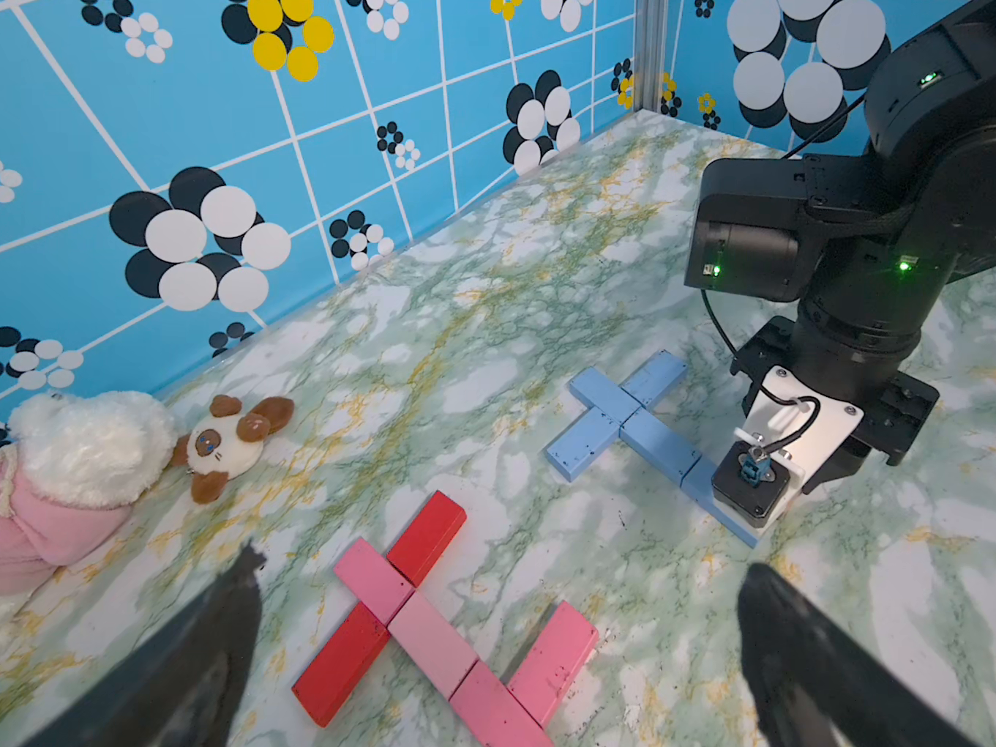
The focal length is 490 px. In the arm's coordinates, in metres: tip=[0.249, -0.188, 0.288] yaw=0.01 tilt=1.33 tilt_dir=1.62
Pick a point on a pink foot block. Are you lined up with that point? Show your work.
Pink foot block: pixel (561, 649)
Where the gripper would land, going straight down: below the image
Gap right in the image: about 0.008 m
Gap up in the image: about 0.067 m
Image right, in the arm's axes = (cos(yaw), sin(yaw)) = (cos(0.01), sin(0.01)) = (1.000, 0.010)
Image up, in the arm's axes = (-sin(yaw), cos(yaw)) = (-0.010, 1.000)
Move = gap right * image right + gap up * image up = 0.008 * (1.000, 0.010) + 0.067 * (-0.010, 1.000) = (0.007, 0.067) m
Target = tip + move = (0.249, -0.188) + (0.007, 0.067) = (0.256, -0.121) m
Distance to move = sqrt(0.007^2 + 0.067^2) = 0.067 m
Lined up (within 0.02 m)? 0.067 >= 0.02, so no
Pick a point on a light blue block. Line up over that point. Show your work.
Light blue block: pixel (590, 436)
Where the gripper would land, going straight down: below the image
Gap right in the image: about 0.049 m
Gap up in the image: about 0.215 m
Image right, in the arm's axes = (cos(yaw), sin(yaw)) = (cos(0.01), sin(0.01)) = (1.000, 0.010)
Image up, in the arm's axes = (-sin(yaw), cos(yaw)) = (-0.010, 1.000)
Move = gap right * image right + gap up * image up = 0.049 * (1.000, 0.010) + 0.215 * (-0.010, 1.000) = (0.047, 0.215) m
Target = tip + move = (0.249, -0.188) + (0.047, 0.215) = (0.296, 0.027) m
Distance to move = sqrt(0.047^2 + 0.215^2) = 0.220 m
Already lined up (within 0.02 m)? 0.220 >= 0.02, so no
